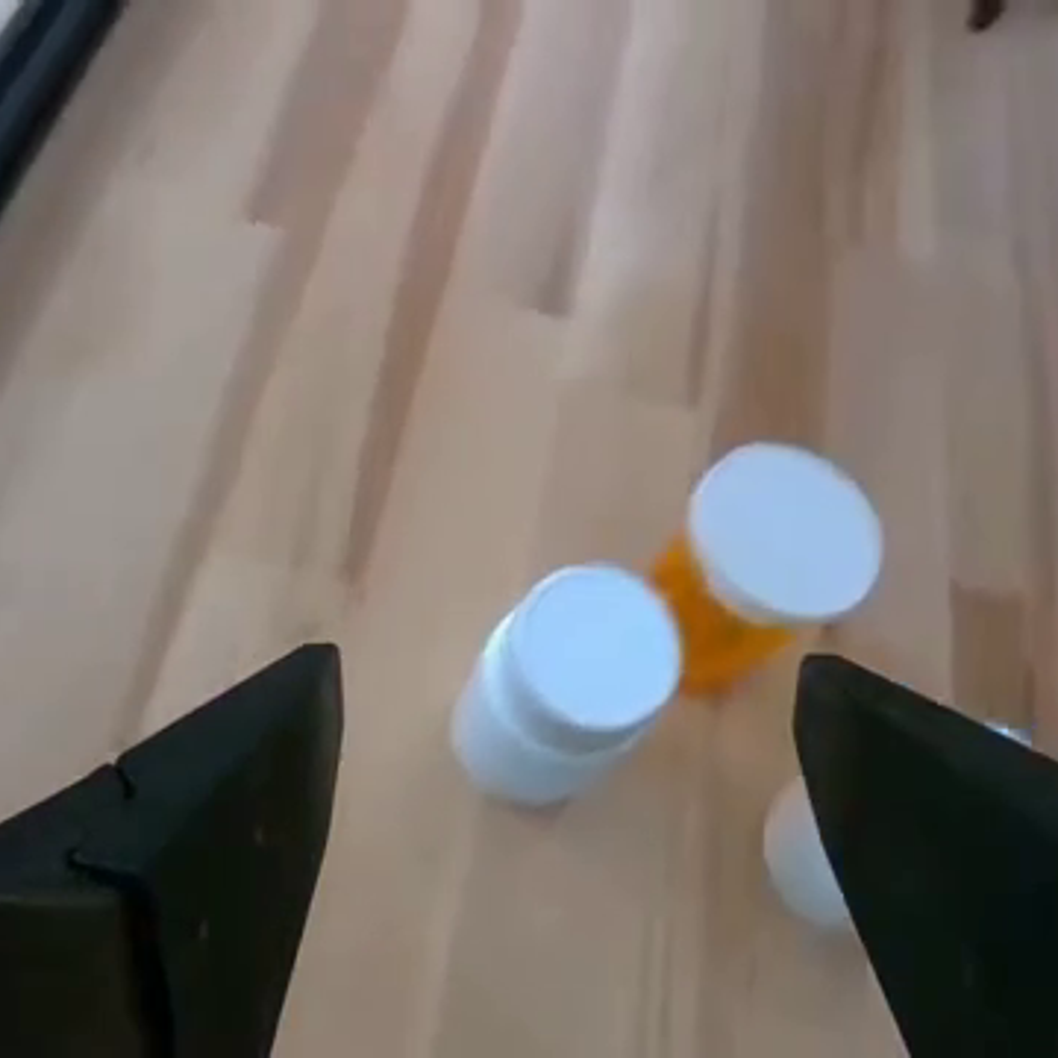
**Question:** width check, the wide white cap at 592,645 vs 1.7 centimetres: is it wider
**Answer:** Yep

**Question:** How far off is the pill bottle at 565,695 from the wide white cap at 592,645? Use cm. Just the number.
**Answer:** 1.2

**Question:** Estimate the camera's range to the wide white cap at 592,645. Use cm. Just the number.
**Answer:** 19.3

